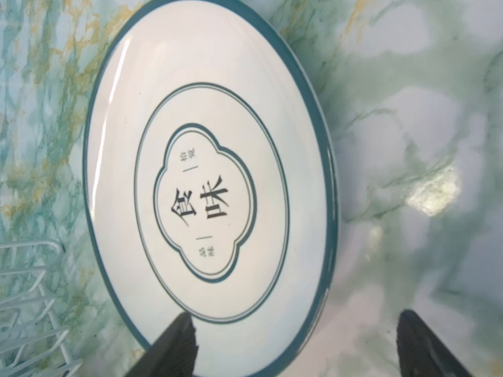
Q: What tool-frame translation puts the tip on the white green-rimmed plate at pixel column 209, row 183?
A: 41 mm to the left, 8 mm up, 68 mm forward
